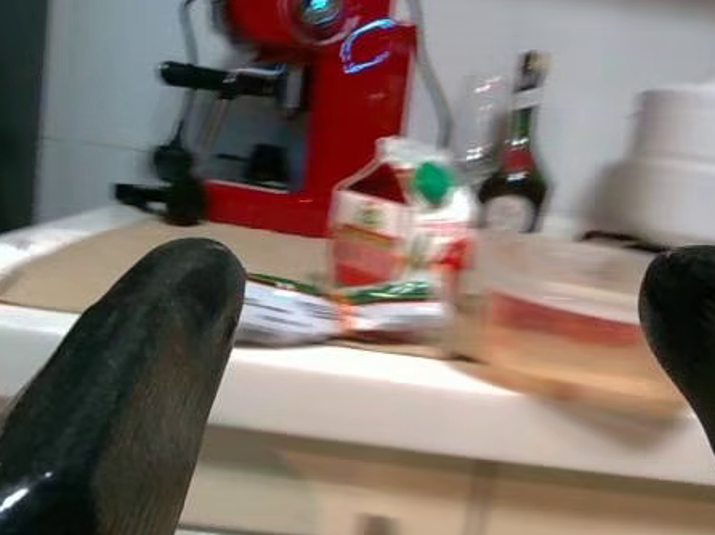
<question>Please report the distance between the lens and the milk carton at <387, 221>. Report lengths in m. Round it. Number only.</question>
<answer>0.39</answer>
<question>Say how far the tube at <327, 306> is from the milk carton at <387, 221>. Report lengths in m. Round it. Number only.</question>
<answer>0.09</answer>
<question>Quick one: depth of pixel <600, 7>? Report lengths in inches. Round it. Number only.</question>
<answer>33</answer>
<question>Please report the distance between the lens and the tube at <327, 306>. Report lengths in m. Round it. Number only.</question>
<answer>0.32</answer>
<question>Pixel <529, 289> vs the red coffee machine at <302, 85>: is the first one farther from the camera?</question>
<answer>No.</answer>
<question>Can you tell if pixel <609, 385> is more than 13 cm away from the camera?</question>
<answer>Yes.</answer>
